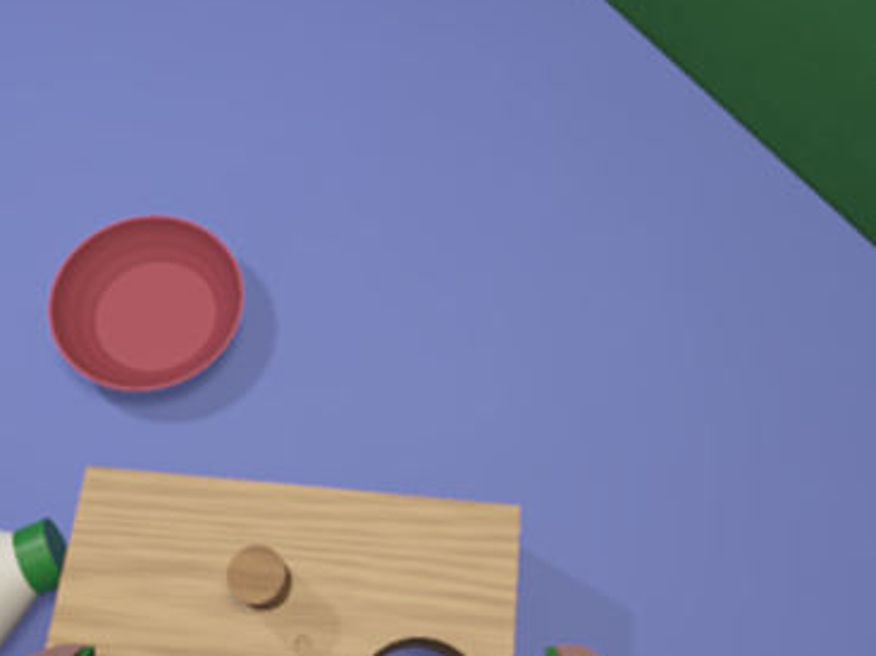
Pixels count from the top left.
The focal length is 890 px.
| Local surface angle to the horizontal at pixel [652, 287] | 0° |
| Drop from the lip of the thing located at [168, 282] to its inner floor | 18 millimeters |
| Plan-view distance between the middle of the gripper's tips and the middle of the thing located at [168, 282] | 209 millimeters |
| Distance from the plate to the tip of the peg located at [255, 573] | 26 millimeters |
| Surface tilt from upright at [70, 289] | 37° |
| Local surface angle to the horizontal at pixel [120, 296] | 1° |
